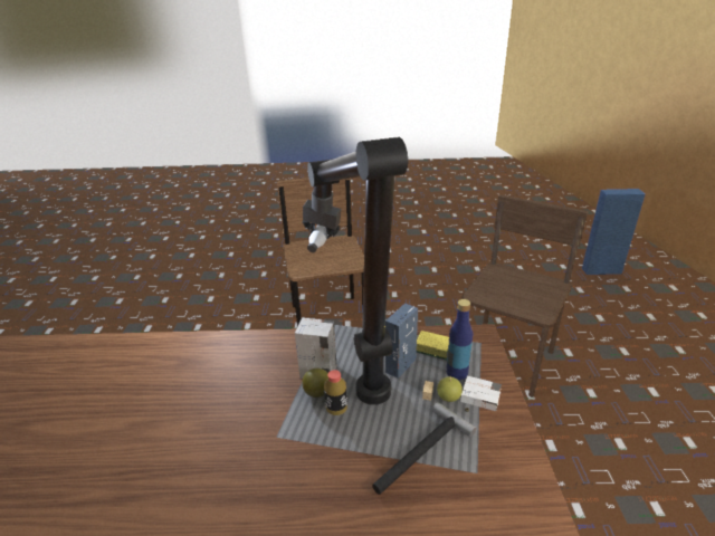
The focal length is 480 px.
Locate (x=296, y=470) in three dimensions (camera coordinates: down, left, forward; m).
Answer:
(0.448, 0.135, 1.070)

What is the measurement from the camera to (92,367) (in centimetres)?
137.9

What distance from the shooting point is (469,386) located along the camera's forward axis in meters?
1.237

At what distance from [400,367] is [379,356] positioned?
0.518ft

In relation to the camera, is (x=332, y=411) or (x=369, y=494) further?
(x=332, y=411)

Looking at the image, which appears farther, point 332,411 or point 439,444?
point 332,411

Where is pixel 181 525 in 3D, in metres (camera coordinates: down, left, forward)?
(0.515, 0.352, 0.969)

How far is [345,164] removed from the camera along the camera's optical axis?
1.028m

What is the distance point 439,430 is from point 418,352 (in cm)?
30.2

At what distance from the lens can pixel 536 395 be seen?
2.409 m

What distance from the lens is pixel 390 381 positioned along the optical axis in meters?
1.254

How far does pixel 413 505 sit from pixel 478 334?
60.2 centimetres

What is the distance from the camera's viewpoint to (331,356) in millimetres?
1278

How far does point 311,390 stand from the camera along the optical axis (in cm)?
121.6

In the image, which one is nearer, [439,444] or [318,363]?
[439,444]

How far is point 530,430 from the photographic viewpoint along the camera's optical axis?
1147 millimetres

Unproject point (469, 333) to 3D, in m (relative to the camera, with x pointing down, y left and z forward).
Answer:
(0.166, -0.285, 1.228)

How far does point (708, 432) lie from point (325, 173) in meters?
2.161

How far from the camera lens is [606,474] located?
6.637 ft

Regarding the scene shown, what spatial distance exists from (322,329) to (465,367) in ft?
1.283
